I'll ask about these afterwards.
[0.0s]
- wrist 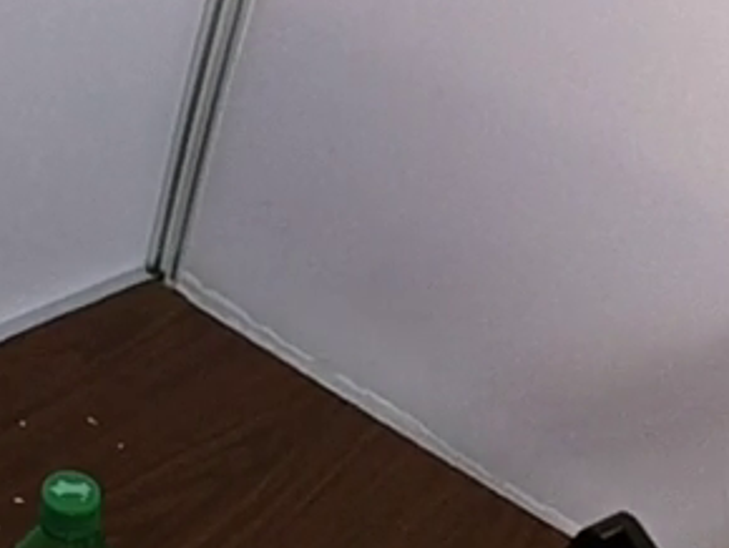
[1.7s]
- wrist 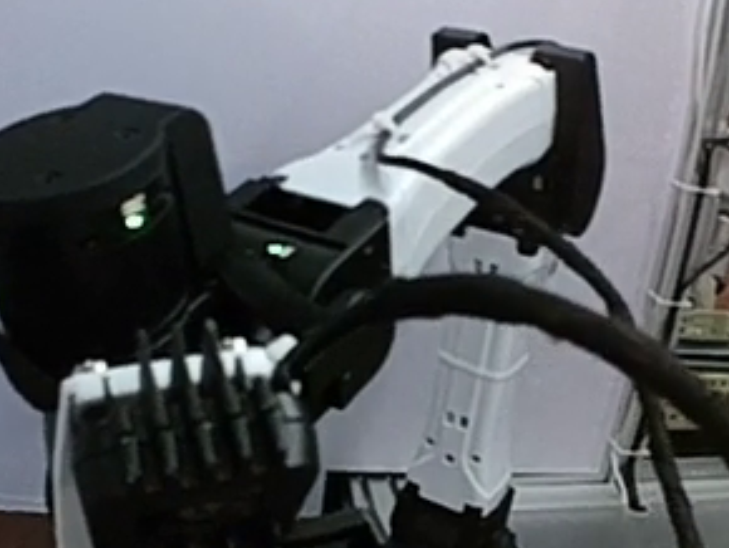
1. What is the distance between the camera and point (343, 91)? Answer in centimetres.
It's roughly 69.9 centimetres from the lens.
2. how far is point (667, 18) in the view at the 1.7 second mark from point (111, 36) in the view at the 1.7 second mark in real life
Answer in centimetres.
roughly 48.5 centimetres
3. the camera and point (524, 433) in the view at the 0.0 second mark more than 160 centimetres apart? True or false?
false
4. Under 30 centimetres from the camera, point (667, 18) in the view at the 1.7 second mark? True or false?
false
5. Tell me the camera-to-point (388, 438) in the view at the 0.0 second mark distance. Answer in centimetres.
77.0 centimetres, roughly.
